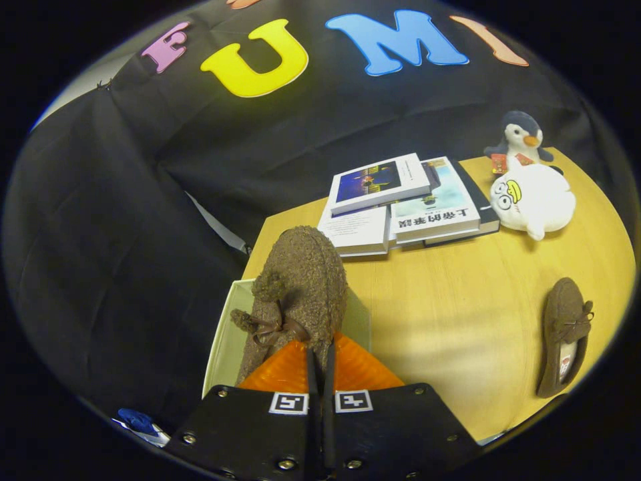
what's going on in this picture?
a gripper with orange fingers is holding a fuzzy brown shoe over a pale box, beside a wooden table with books, plush toys and another shoe on it.
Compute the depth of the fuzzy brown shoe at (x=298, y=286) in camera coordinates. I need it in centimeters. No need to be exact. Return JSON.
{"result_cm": 15}
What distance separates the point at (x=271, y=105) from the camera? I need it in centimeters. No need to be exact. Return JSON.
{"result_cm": 55}
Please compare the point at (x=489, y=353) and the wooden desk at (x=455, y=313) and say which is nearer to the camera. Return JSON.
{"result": "point at (x=489, y=353)"}
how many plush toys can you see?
two
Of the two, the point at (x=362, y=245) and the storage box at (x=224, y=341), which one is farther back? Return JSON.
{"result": "point at (x=362, y=245)"}
